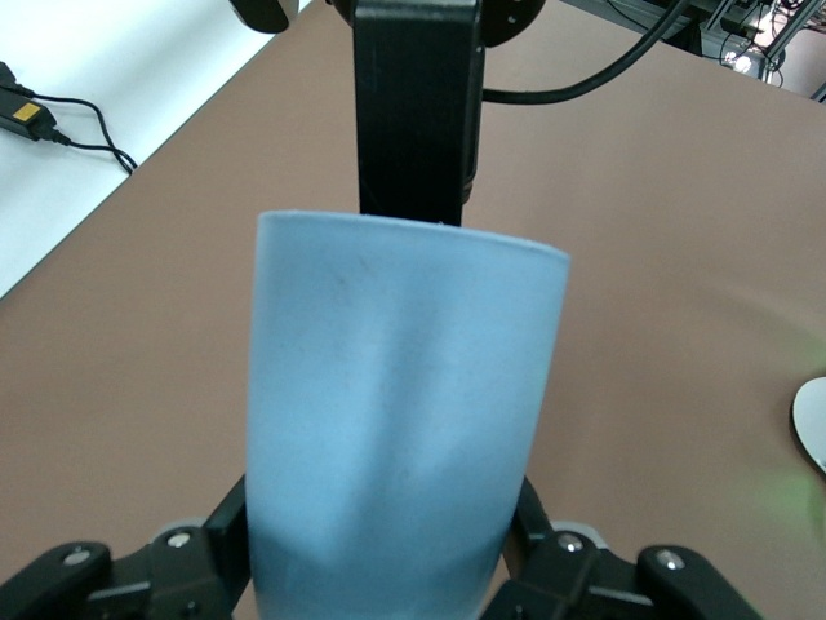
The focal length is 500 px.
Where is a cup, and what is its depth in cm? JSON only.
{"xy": [403, 342], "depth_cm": 10.4}
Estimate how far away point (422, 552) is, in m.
0.119
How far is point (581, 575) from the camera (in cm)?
10.0
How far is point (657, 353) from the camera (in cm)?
64.6
